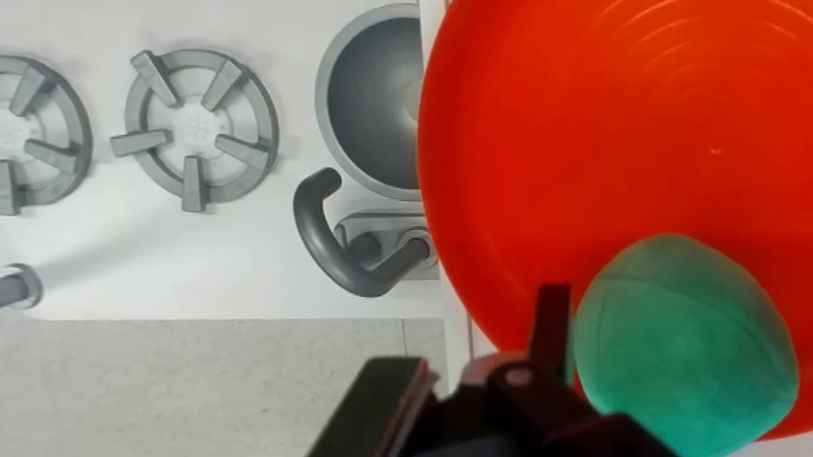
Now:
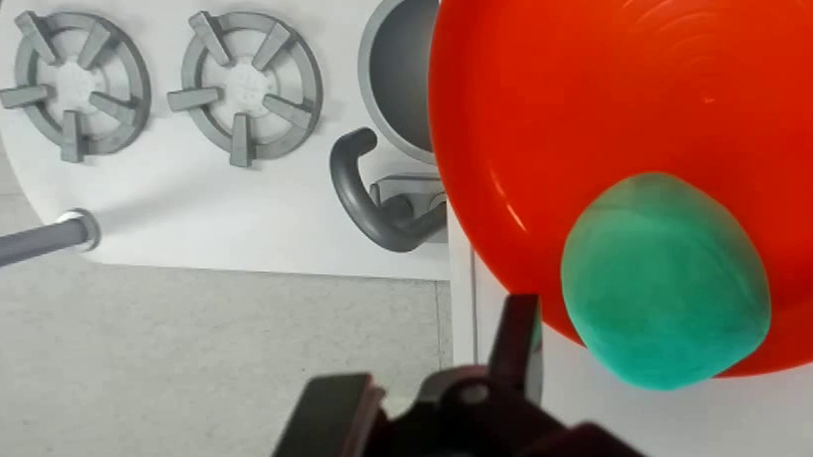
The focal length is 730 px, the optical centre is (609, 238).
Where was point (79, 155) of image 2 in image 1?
[15, 207]
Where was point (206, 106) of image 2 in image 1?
[153, 149]
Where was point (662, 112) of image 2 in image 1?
[666, 164]
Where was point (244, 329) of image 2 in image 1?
[200, 371]
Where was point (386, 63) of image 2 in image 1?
[345, 96]
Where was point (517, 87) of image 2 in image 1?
[512, 144]
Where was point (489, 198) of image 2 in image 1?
[486, 264]
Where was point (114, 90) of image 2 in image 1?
[52, 136]
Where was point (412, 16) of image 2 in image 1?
[369, 48]
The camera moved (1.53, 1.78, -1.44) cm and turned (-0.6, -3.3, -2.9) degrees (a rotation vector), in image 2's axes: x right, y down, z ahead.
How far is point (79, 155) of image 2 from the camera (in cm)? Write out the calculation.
Same point in image 1: (15, 207)
Lens distortion: small
Without the rotation = (15, 207) rotated by (0.6, 3.3, 2.9) degrees = (84, 173)
Shift in y = 173 - 155 = 18 px
Pixels from centre = 173 - 238 = -65 px
Depth = (focal length * move down - pixels from centre * move ahead) / shift = (730 * 1.78 - (-65) * (-1.44)) / 18 = (1299.4 - 93.6) / 18 = 1205.8 / 18 = 67.0 cm
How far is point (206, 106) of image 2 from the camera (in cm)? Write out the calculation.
Same point in image 1: (153, 149)
Lens distortion: small
Without the rotation = (153, 149) rotated by (0.6, 3.3, 2.9) degrees = (214, 123)
Shift in y = 123 - 106 = 17 px
Pixels from centre = 123 - 238 = -115 px
Depth = (focal length * move down - pixels from centre * move ahead) / shift = (730 * 1.78 - (-115) * (-1.44)) / 17 = (1299.4 - 165.6) / 17 = 1133.8 / 17 = 66.7 cm
